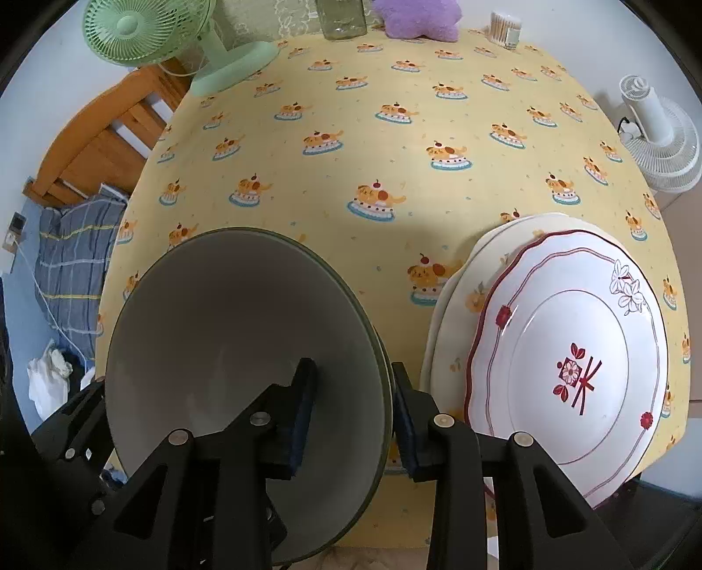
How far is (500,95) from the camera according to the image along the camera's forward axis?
0.213m

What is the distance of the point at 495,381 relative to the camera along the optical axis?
0.116 meters

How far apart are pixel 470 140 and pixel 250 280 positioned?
9.05 inches

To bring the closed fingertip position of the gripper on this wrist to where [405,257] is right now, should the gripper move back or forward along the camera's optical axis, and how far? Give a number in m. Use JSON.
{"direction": "forward", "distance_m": 0.054}

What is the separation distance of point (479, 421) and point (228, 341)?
0.409 ft

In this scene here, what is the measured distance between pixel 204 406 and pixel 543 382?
19.2 centimetres

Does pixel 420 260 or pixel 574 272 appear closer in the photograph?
pixel 574 272

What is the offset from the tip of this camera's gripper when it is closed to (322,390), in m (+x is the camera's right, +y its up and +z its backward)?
(-0.012, 0.000, 0.022)

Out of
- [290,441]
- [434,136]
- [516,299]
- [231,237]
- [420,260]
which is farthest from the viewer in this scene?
[434,136]

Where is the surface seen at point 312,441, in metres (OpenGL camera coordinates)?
(-0.016, -0.063, -0.109)

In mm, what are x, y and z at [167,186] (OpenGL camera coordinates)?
(-217, 137, -248)

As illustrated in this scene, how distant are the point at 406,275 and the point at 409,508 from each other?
0.163 metres

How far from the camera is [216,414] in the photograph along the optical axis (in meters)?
0.119

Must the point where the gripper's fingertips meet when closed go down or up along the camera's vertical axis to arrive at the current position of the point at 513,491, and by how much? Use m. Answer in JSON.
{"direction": "down", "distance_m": 0.017}

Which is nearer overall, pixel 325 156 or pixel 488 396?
pixel 488 396

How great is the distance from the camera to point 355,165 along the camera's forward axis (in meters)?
0.210

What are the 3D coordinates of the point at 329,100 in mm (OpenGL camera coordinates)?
(-22, 223, -240)

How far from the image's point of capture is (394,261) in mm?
184

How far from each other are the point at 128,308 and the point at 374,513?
19.2 cm

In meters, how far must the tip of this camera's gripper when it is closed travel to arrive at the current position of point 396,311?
0.063

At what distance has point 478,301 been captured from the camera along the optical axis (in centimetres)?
12.8

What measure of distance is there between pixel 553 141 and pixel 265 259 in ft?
1.013

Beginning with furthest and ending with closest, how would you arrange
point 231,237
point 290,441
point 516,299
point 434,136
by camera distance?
point 434,136, point 516,299, point 231,237, point 290,441

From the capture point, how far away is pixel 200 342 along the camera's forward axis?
11.6 cm

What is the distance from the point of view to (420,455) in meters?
0.066

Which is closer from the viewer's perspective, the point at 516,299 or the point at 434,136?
the point at 516,299

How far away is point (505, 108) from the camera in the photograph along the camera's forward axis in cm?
20.7
